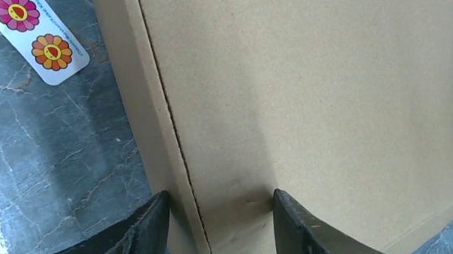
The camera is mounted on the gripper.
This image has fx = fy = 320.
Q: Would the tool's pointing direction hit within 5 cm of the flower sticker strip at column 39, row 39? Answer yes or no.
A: No
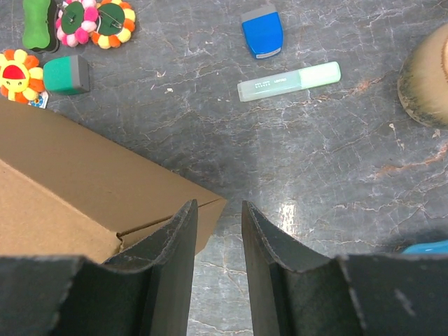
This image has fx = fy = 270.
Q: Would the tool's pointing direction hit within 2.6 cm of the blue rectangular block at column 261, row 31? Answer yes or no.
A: No
